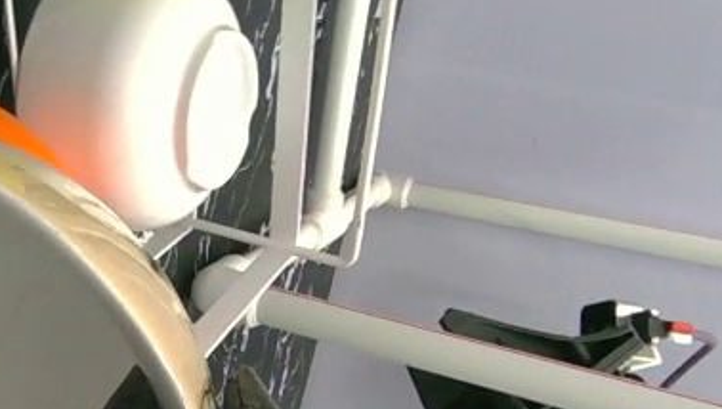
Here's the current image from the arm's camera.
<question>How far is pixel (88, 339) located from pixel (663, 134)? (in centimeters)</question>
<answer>80.9 centimeters</answer>
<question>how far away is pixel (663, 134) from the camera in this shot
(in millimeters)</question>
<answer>877 millimeters</answer>
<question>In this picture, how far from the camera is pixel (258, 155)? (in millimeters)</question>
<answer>604 millimeters</answer>
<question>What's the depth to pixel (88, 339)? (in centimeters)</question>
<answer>14.9 centimeters</answer>
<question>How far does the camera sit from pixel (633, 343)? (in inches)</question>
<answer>22.6 inches</answer>
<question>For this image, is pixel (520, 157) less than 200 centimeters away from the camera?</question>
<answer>yes</answer>
